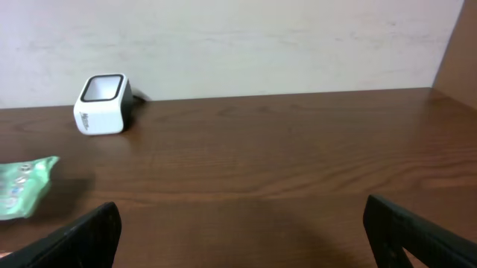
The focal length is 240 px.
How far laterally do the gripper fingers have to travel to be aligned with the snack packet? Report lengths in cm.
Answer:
23.5 cm to the left
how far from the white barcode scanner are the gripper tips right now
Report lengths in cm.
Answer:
Approximately 42.7 cm
